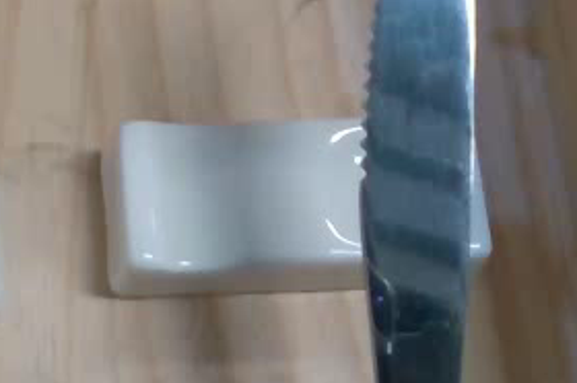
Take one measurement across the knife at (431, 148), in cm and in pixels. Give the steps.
Actual size ≈ 1.4 cm
Edges: (365, 145), (472, 150)
Size in pixels = √((472 - 365)² + (150 - 145)²) = 107 px
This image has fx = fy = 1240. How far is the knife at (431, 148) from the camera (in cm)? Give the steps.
Depth = focal length · actual size / size in pixels = 1240 · 1.4 / 107 = 16.2 cm
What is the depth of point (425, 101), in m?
0.17
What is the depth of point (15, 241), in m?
0.25
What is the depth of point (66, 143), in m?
0.26
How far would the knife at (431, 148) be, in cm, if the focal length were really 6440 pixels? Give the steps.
Depth = focal length · actual size / size in pixels = 6440 · 1.4 / 107 = 84.3 cm
